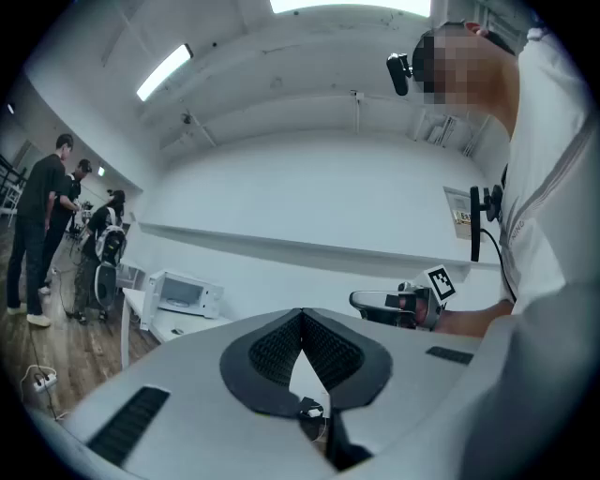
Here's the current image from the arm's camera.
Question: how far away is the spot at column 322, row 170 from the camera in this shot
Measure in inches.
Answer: 51.6

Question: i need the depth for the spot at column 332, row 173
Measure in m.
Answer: 1.270

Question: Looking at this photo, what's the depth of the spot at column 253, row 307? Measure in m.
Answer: 1.116

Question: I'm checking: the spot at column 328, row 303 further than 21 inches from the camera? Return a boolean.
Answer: true

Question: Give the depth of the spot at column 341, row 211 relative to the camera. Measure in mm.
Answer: 1110

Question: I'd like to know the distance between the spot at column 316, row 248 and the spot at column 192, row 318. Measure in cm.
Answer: 106.4

